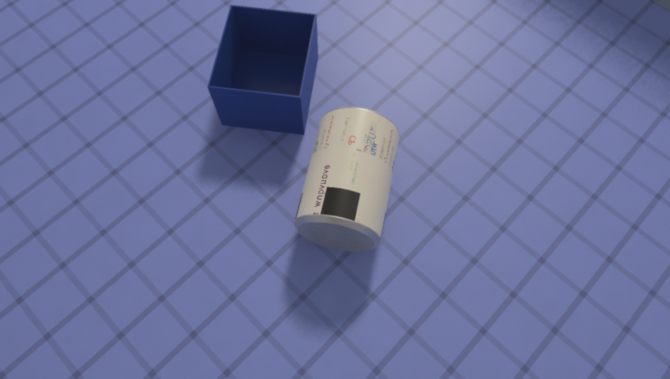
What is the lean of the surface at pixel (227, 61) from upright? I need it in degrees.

0°.

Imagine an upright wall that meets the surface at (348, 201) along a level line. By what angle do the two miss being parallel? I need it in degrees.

80°.

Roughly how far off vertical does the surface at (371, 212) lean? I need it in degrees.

46°.

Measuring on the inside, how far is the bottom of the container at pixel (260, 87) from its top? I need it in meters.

0.064m.

